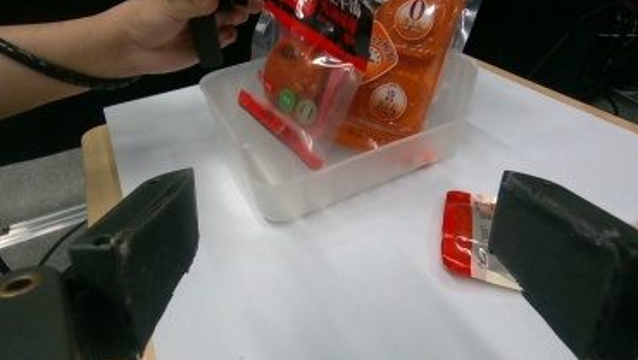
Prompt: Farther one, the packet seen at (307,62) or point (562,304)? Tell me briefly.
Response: The packet seen at (307,62) is the farther one.

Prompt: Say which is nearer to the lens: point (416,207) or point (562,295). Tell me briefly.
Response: Point (562,295) is closest.

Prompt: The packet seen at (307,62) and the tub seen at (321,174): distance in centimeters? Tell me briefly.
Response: They're about 8.9 centimeters apart.

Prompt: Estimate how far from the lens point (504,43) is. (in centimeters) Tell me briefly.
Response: Maybe 149.8 centimeters.

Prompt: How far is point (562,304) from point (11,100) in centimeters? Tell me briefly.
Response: Estimated: 42.9 centimeters.

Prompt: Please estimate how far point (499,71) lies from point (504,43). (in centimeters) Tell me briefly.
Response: Best guess: 110.6 centimeters.

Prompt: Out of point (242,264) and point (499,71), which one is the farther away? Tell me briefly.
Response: Point (499,71) is the farther one.

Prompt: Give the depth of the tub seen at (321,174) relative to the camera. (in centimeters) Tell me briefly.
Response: 30.1 centimeters or so.

